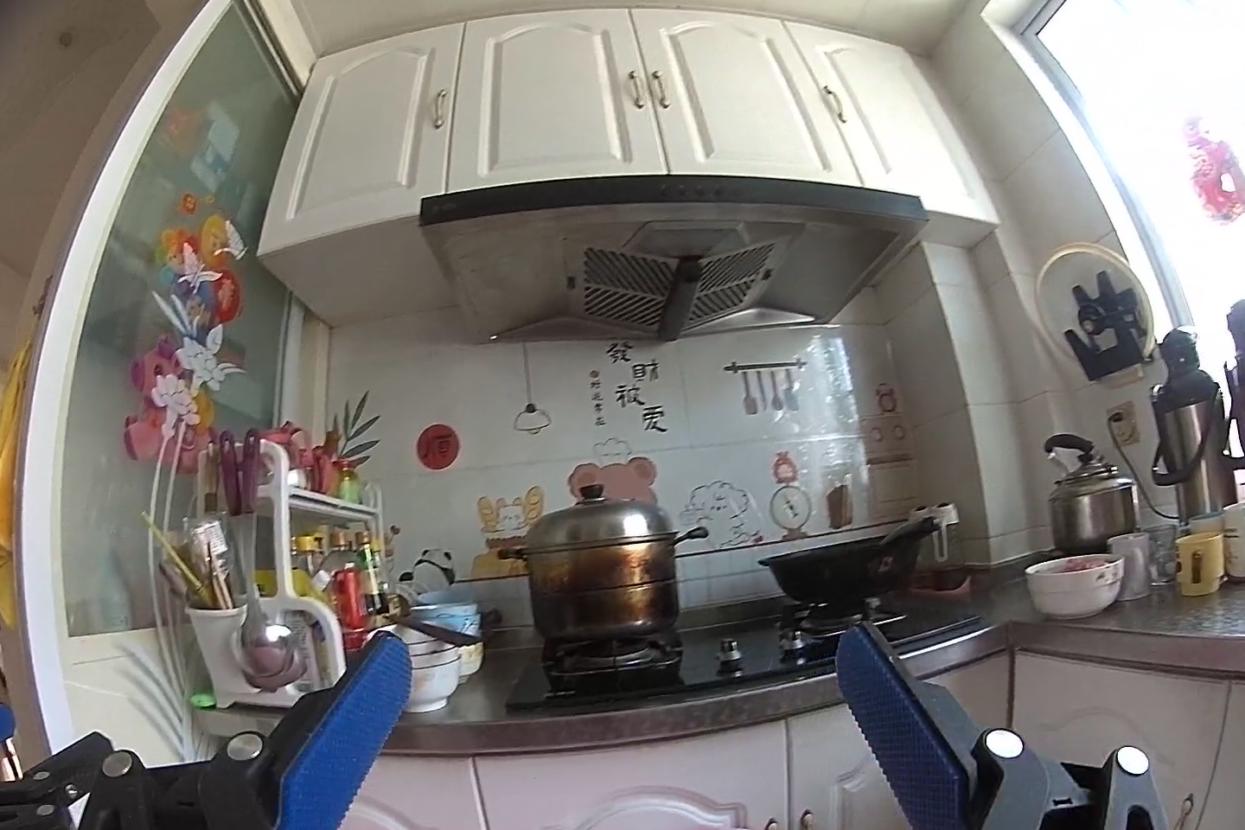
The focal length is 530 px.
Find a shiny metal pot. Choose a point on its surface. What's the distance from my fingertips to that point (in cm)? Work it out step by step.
Where the fingertips would meet: at (627, 628), depth ≈ 12.9 cm
Shiny metal pot: at (603, 572), depth ≈ 77.8 cm
Forward = object depth - fingertip depth = 77.8 - 12.9 = 64.9 cm
Right of the fingertips ≈ -3.0 cm
Down from the fingertips ≈ 9.7 cm
Straight-line distance = √(forward² + right² + down²) = √(64.9² + (-3.0)² + 9.7²) = 65.7 cm
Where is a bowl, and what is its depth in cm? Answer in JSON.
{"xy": [1055, 580], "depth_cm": 54.1}
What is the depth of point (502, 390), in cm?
117.3
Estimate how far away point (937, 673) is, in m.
0.624
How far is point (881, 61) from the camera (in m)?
0.951
